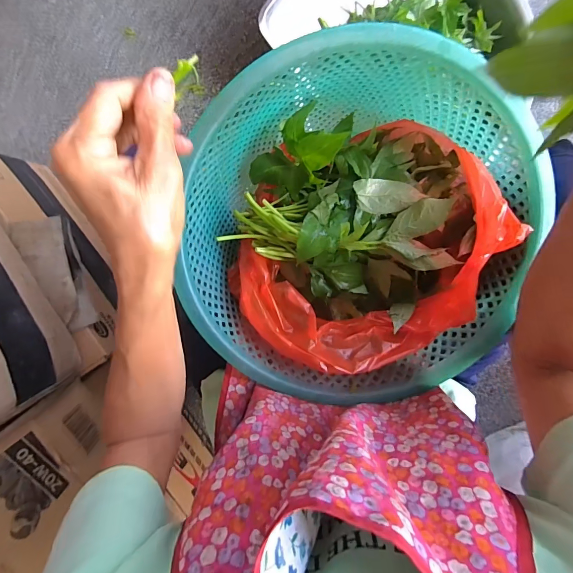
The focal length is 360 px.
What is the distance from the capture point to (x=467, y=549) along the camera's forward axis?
21.0 centimetres

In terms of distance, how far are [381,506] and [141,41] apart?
0.86m

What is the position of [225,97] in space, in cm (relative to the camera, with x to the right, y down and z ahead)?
(-5.0, -15.7, 28.2)

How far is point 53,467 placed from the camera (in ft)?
1.44

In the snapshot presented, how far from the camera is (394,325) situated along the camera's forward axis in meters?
0.37

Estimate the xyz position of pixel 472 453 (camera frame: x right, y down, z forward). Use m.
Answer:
(0.137, 0.122, 0.280)

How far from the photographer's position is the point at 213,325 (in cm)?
36.3

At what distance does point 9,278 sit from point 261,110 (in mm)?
397

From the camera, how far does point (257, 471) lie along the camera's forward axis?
267 mm

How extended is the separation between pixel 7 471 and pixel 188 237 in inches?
12.65

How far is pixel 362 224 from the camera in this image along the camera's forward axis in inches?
13.97

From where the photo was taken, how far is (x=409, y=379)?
39.2 cm

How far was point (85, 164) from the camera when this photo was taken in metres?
0.18

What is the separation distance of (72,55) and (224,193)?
598mm

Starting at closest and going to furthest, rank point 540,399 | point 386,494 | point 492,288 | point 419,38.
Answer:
point 386,494 < point 419,38 < point 540,399 < point 492,288

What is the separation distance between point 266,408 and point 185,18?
2.489 ft

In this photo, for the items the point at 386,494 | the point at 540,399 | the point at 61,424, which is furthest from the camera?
the point at 61,424

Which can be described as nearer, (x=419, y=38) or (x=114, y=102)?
(x=114, y=102)

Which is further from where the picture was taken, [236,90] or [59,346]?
[59,346]

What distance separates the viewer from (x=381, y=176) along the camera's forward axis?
1.210ft

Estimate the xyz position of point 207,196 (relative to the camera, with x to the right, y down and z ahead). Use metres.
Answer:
(-0.083, -0.095, 0.363)

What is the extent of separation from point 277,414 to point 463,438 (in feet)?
0.50

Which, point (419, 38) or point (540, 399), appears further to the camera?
point (540, 399)
